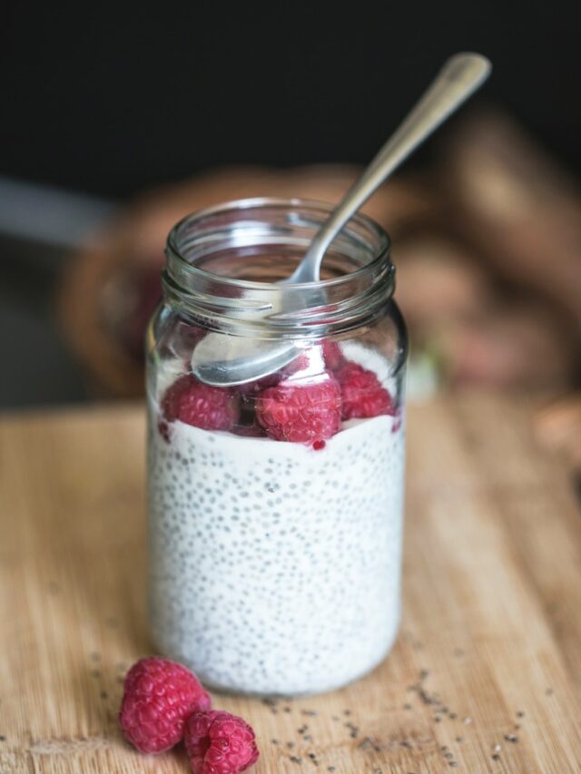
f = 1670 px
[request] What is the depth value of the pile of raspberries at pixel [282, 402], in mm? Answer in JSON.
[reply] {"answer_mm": 419}
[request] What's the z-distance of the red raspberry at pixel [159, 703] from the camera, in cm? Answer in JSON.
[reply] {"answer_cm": 43.1}
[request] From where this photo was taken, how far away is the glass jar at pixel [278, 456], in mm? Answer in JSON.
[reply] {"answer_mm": 426}
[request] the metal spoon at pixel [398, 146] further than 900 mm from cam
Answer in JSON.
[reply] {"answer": false}
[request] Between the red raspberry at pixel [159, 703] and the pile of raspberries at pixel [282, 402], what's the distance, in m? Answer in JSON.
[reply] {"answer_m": 0.085}
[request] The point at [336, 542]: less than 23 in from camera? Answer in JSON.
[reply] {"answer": true}
